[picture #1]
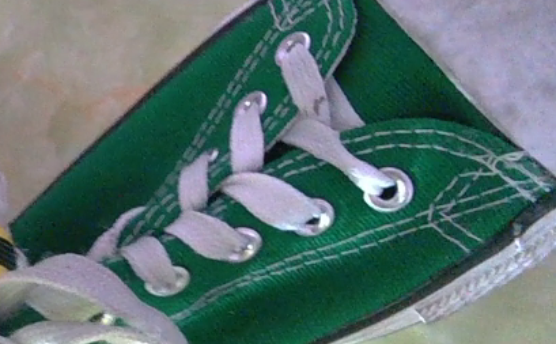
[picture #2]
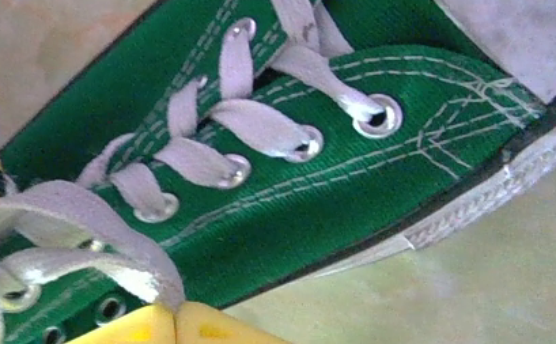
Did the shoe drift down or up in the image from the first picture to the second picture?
up

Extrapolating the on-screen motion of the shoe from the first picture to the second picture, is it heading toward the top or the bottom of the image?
the top

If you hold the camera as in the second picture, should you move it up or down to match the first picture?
up

